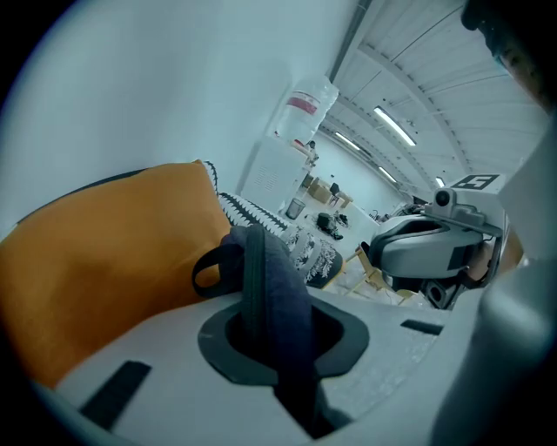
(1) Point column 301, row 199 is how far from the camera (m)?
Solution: 3.565 m from the camera.
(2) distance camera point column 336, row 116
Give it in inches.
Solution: About 140.1 in from the camera.
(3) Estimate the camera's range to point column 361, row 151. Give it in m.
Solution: Close to 4.489 m.
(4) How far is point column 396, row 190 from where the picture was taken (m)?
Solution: It's 4.752 m away.
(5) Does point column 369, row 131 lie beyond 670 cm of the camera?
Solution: nope
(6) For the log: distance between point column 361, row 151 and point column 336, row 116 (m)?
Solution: Somewhere around 1.845 m.
